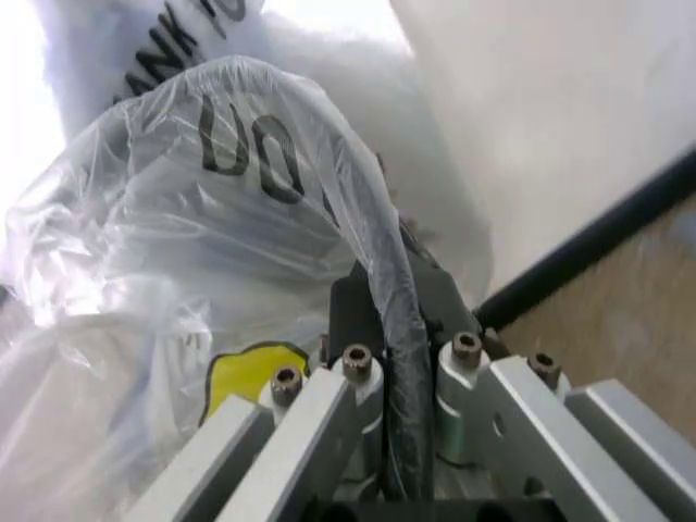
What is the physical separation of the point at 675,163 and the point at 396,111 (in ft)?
1.249

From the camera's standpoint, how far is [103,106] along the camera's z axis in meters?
0.251

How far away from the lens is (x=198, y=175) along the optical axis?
15.7cm

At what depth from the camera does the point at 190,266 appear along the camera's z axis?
16.5 cm

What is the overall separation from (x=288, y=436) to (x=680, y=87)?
481mm

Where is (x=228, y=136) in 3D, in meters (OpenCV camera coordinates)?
(-0.050, -0.041, 0.148)

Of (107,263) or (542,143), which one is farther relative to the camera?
(542,143)

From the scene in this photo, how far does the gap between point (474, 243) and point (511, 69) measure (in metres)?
0.134

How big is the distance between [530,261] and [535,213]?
0.184 ft

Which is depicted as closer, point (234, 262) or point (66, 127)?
point (234, 262)

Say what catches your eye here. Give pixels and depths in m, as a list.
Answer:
- garbage bag (218, 218): 0.160 m

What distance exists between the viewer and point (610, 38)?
32.2cm

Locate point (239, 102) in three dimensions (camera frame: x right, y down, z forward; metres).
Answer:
(-0.043, -0.049, 0.140)

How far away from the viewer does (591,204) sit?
1.358 ft

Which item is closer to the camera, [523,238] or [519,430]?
[519,430]

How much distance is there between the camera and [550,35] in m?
0.316

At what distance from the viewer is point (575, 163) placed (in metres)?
0.384

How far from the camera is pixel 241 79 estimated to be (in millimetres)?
136
